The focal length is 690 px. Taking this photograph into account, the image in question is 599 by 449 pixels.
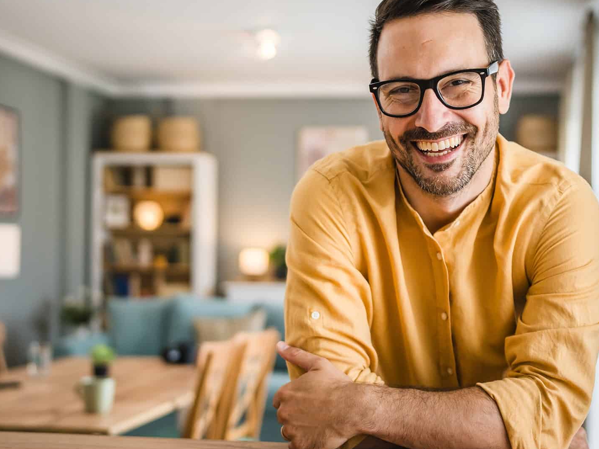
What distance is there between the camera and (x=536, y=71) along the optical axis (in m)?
6.16

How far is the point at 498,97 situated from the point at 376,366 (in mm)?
557

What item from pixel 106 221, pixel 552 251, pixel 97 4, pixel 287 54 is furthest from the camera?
pixel 106 221

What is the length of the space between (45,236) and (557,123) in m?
4.77

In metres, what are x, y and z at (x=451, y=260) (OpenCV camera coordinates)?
(0.28, 0.07, 1.28)

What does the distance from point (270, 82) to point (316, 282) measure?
5855mm

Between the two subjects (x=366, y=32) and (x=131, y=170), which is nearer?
(x=366, y=32)

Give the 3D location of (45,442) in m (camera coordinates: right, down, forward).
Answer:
(-0.39, 0.34, 1.09)

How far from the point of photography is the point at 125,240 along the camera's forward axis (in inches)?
273

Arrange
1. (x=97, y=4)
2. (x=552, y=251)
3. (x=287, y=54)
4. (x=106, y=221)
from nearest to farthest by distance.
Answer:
(x=552, y=251)
(x=97, y=4)
(x=287, y=54)
(x=106, y=221)

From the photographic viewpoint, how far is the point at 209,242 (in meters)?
6.91

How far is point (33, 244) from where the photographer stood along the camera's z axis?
5956 mm

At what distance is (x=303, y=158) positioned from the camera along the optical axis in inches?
276

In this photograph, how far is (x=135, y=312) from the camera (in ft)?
16.8

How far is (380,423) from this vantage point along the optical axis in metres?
1.02

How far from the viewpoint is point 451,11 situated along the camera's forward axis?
1180 millimetres

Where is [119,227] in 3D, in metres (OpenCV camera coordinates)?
(-1.76, 0.03, 6.82)

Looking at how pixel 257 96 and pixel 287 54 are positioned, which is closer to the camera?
pixel 287 54

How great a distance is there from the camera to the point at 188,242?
692 cm

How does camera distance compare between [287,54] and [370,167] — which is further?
[287,54]

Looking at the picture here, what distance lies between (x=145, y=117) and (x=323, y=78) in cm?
181

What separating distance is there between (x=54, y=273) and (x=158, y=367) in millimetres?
3000

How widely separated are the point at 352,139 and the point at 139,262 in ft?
7.99
